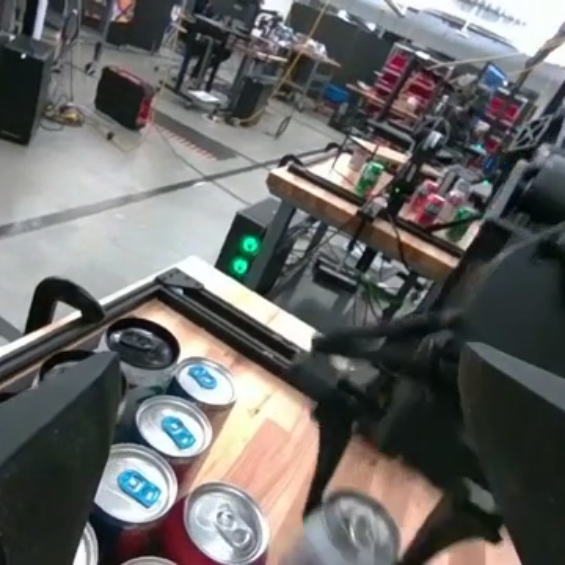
Prompt: How far away is the can seen at (x=215, y=526) from the hand's fingertips? Tell me briefly.
Response: Around 22.5 cm to the can seen at (x=215, y=526).

